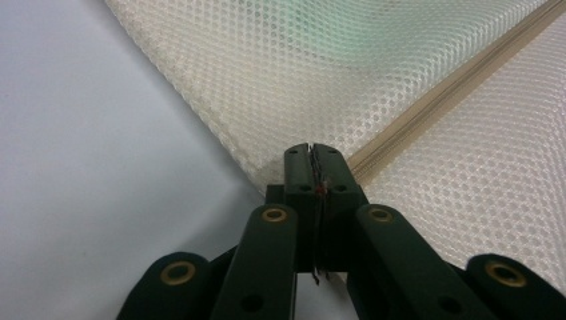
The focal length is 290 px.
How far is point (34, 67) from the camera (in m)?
0.121
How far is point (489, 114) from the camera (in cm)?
13.7
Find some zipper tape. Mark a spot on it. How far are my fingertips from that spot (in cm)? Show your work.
Where the fingertips would meet: pixel (307, 179), depth ≈ 11.4 cm
Zipper tape: pixel (453, 83), depth ≈ 13.8 cm
Ahead = object depth - fingertip depth = 13.8 - 11.4 = 2.4 cm
Right of the fingertips ≈ 7.2 cm
Down from the fingertips ≈ -4.4 cm
Distance = √(ahead² + right² + down²) = √(2.4² + 7.2² + (-4.4)²) = 8.8 cm
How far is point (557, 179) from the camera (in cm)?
12.1
